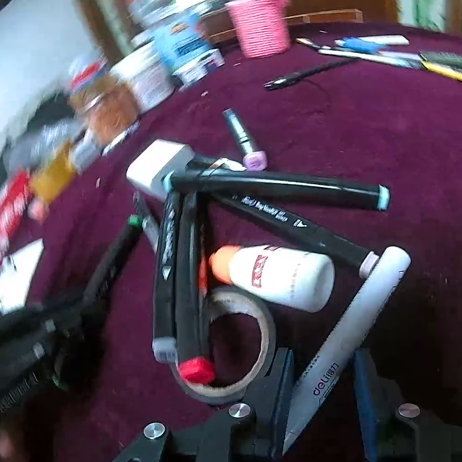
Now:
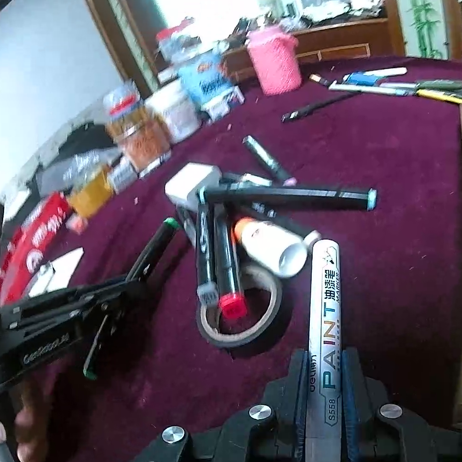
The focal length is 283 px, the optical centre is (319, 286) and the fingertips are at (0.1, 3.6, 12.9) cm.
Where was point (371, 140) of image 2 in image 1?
[373, 119]
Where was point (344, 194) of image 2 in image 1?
[349, 187]
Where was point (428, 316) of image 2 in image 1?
[452, 352]
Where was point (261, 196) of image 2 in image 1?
[243, 184]
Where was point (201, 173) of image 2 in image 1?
[169, 153]
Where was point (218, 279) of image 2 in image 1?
[180, 328]
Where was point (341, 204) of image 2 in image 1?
[345, 200]
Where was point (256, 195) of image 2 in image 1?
[236, 182]
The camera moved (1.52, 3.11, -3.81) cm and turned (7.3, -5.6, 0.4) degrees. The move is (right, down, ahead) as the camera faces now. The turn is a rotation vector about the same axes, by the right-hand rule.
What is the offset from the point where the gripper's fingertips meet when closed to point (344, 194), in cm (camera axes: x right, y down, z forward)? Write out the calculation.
In image 1: (349, 187)
Lens distortion: small
Without the rotation = (349, 187) rotated by (-7.3, 5.6, -0.4) degrees = (375, 225)
Parallax in x = 375 - 344 = 31 px
Pixels from centre = 375 - 319 = 56 px
Depth = (focal length · move right - pixels from centre · move ahead) / parallax = (283 · 1.52 - 56 · (-3.81)) / 31 = (430.16 - (-213.36)) / 31 = 643.52 / 31 = 20.8 cm
Right of the camera ≈ 1.9 cm
Down from the camera ≈ -7.0 cm
Offset = (right, down, depth) - fingertips = (1.9, -7.0, 20.8) - (0.1, 3.6, 12.9) = (1.8, -10.6, 7.9) cm
Between the fingers? no
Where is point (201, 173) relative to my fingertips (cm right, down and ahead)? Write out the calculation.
In image 1: (169, 153)
Lens distortion: too large to triangulate
Depth ≈ 25.6 cm
Right of the camera ≈ -12.1 cm
Down from the camera ≈ -11.6 cm
Offset = (right, down, depth) - fingertips = (-12.1, -11.6, 25.6) - (0.1, 3.6, 12.9) = (-12.2, -15.2, 12.7) cm
Between the fingers? no
